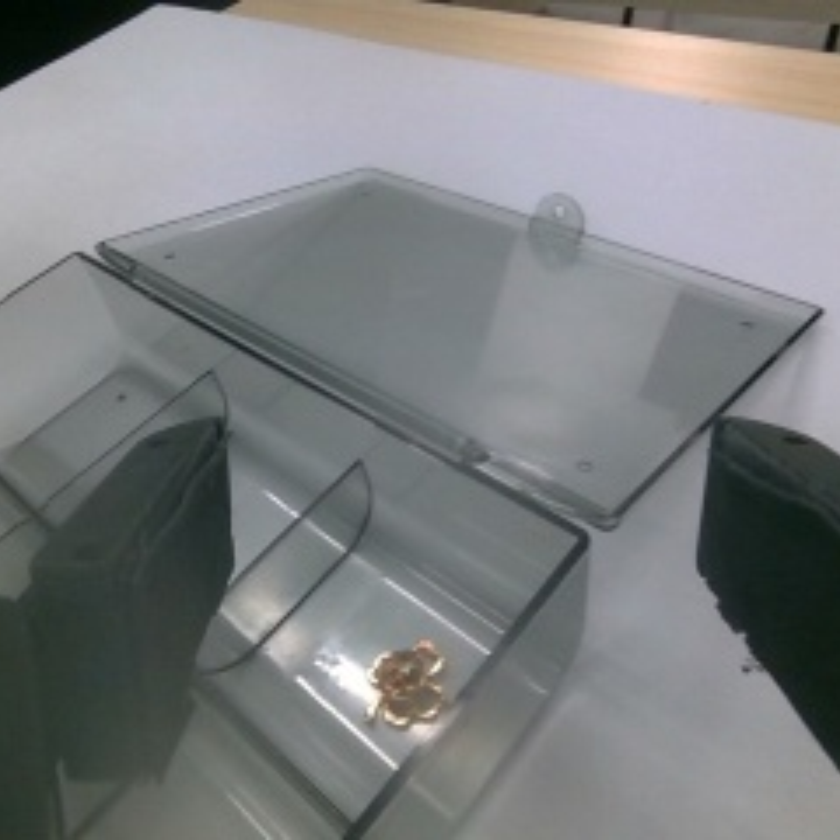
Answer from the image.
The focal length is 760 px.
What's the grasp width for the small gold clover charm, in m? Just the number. 0.015
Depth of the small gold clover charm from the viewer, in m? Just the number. 0.168
